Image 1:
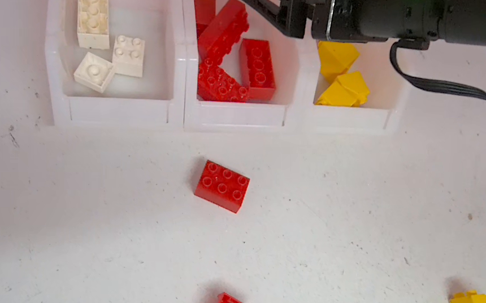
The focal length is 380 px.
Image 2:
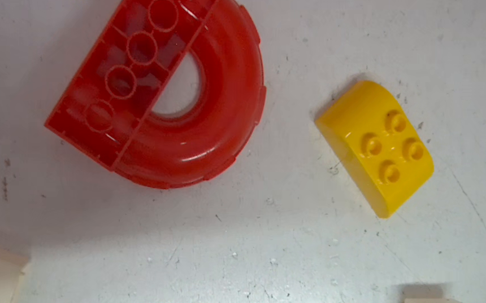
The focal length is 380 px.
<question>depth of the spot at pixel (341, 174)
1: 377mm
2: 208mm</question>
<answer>2</answer>
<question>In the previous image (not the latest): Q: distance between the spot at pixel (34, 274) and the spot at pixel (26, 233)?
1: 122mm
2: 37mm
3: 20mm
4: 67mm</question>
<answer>2</answer>
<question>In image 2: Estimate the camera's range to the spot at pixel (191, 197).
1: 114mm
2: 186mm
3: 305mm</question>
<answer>2</answer>
